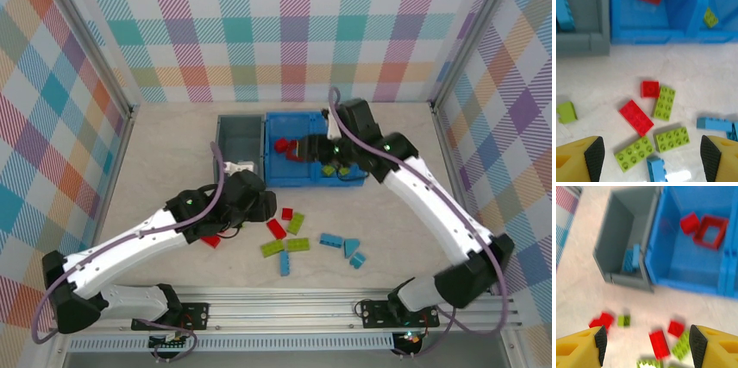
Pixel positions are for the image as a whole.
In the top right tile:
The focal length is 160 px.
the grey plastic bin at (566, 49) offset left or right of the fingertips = left: 13.3cm
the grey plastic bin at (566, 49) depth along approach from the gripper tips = 18.5cm
